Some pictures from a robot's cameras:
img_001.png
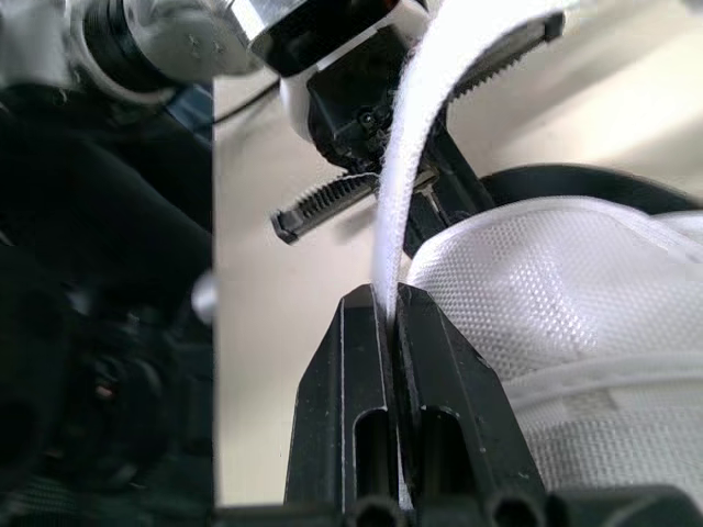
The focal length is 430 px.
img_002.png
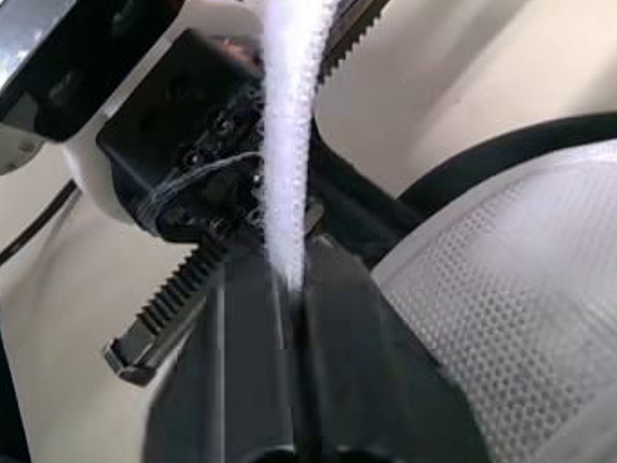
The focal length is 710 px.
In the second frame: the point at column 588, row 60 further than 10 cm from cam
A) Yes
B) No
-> A) Yes
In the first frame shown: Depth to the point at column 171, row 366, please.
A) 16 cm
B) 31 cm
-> B) 31 cm
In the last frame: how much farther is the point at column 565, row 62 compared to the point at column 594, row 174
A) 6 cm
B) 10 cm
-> B) 10 cm
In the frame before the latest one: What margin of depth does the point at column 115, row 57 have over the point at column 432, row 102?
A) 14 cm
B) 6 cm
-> A) 14 cm
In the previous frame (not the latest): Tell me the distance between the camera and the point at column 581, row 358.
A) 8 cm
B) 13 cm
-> A) 8 cm
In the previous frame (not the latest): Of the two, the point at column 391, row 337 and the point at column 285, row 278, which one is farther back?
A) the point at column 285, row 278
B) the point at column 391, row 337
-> A) the point at column 285, row 278
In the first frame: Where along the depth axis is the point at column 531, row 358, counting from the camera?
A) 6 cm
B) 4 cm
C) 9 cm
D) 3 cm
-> C) 9 cm
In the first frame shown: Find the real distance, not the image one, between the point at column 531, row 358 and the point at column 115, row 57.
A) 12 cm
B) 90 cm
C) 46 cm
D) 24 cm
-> D) 24 cm
